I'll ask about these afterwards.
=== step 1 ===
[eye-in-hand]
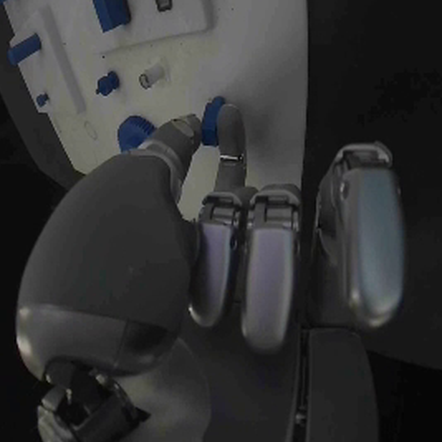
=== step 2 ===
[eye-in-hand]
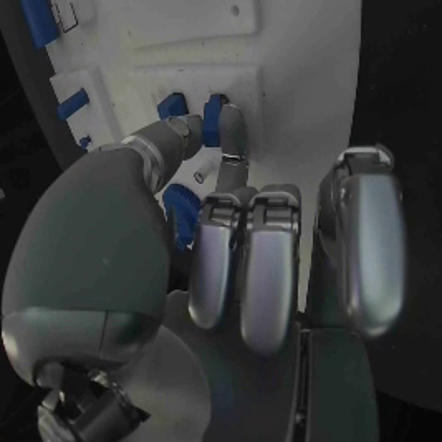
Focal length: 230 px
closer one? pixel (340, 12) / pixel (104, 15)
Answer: Pixel (340, 12) is closest.
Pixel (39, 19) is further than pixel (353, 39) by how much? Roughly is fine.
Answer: Looks like 3 inches.
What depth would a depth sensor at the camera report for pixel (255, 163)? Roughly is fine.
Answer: That's 6 inches.
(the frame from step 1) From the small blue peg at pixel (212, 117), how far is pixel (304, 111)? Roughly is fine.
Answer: Close to 2 inches.
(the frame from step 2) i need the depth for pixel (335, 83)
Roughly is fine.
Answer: About 4 inches.
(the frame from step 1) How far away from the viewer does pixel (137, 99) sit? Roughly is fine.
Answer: 7 inches or so.
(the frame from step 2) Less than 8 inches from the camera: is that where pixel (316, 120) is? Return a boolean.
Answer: true
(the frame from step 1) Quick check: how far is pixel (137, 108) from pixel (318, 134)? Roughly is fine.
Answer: Roughly 6 inches.
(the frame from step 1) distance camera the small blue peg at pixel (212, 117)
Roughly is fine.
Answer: It's 5 inches away.
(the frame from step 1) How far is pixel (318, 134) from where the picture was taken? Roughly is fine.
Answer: I'd estimate 5 inches.
